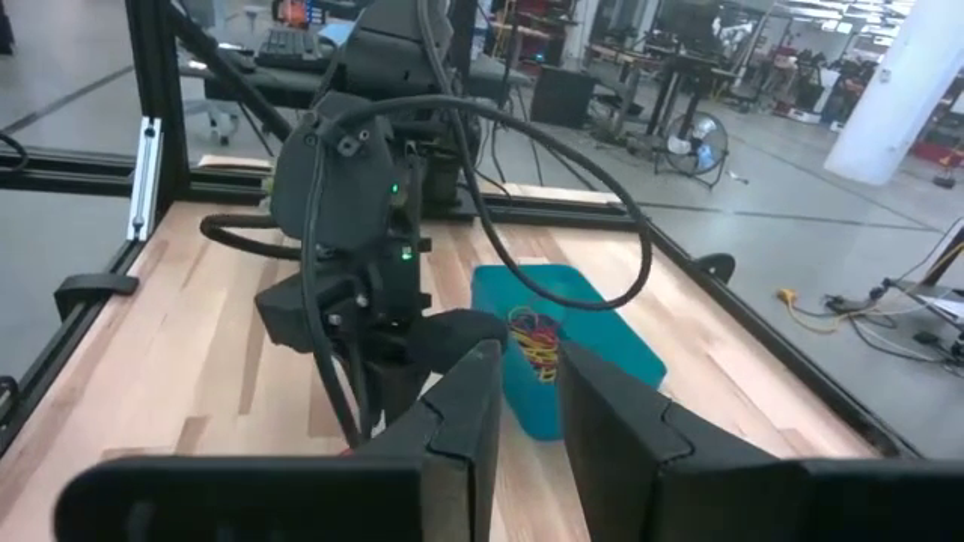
Quick one: is the teal bin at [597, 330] leftward of the tool tip? No.
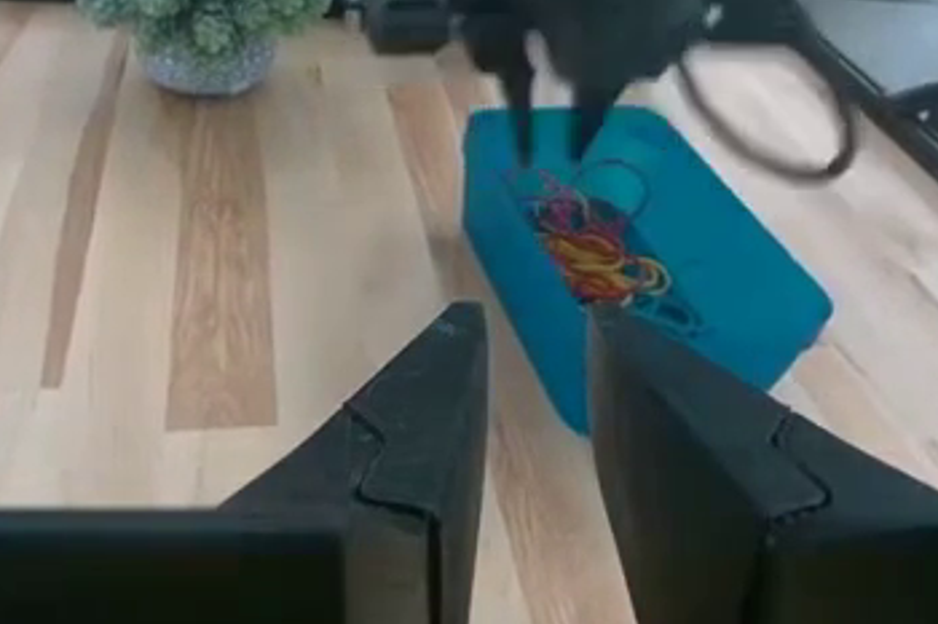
Quick one: is the teal bin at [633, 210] leftward of the tool tip? No.
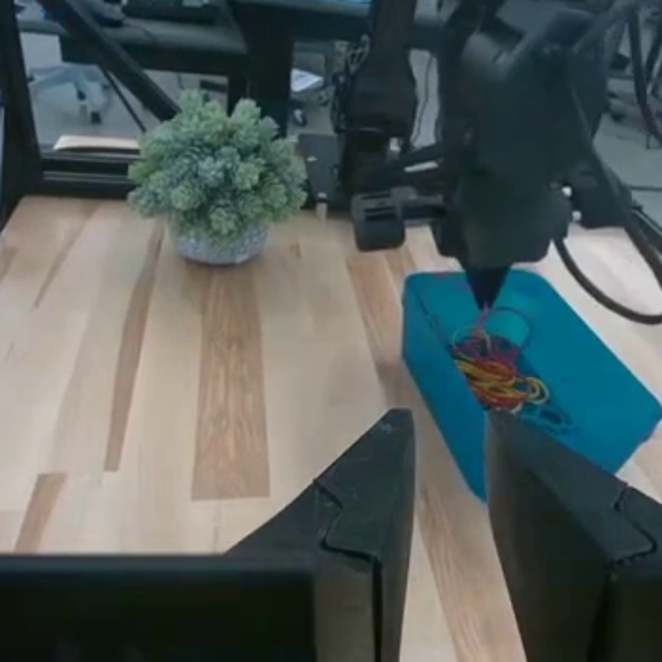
Quick one: is the teal bin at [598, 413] leftward of the tool tip? No.
